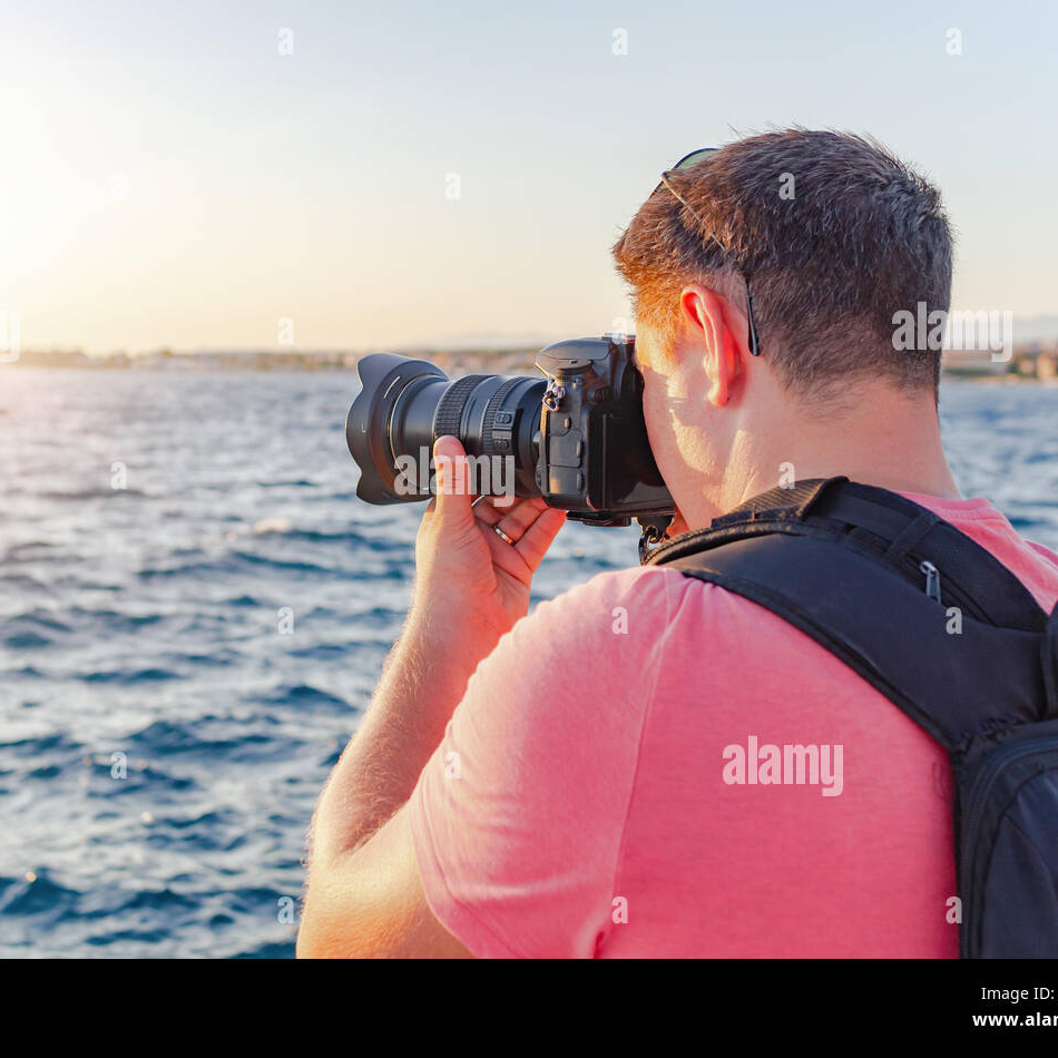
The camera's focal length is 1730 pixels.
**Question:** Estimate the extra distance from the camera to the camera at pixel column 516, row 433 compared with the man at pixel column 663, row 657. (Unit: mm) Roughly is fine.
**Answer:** roughly 409 mm

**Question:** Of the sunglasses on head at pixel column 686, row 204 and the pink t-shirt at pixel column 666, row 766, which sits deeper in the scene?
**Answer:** the sunglasses on head

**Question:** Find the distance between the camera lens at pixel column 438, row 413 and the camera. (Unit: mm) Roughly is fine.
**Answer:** roughly 1299 mm

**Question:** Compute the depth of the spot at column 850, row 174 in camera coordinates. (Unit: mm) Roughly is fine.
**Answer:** roughly 932 mm

